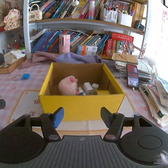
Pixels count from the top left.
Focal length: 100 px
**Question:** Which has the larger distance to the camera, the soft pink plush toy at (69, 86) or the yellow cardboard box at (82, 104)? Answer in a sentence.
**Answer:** Between the yellow cardboard box at (82, 104) and the soft pink plush toy at (69, 86), the one that lies farther from the camera is the soft pink plush toy.

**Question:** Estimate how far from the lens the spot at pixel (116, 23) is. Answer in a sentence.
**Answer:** The distance between the lens and the spot at pixel (116, 23) is 56.8 centimeters.

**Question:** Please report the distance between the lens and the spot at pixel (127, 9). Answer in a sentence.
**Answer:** Looking through the camera, the spot at pixel (127, 9) is about 56.5 centimeters away.

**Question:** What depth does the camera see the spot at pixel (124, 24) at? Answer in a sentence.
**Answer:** The distance from the camera to the spot at pixel (124, 24) is 56.8 centimeters.

